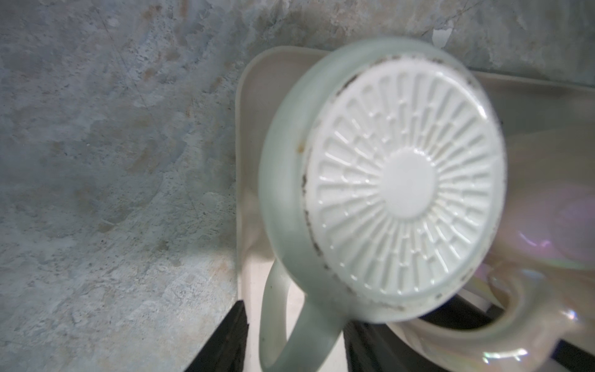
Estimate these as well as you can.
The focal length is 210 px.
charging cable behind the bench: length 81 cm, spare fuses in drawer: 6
- How far is the tray at (x=257, y=96) beyond where the jaws currently end, along the gripper axis?
- It's 0.091 metres.
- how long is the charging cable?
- 81 cm
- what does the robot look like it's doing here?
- picking up or placing an item
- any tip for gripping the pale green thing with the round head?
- Grip it firmly by its curved handle so the heavy-looking round end doesn't twist.
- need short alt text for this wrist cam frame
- A pale green object with a white, radially ridged round face sits in front of black gripper fingers, above a light tray on a mottled grey surface.
- How far must I translate sideways so my jaws align with the tray at (x=257, y=96)?
- That's 0.025 metres to the left.
- Which direction along the image's vertical axis must the gripper shift to point at the tray at (x=257, y=96)?
- Camera frame says up.
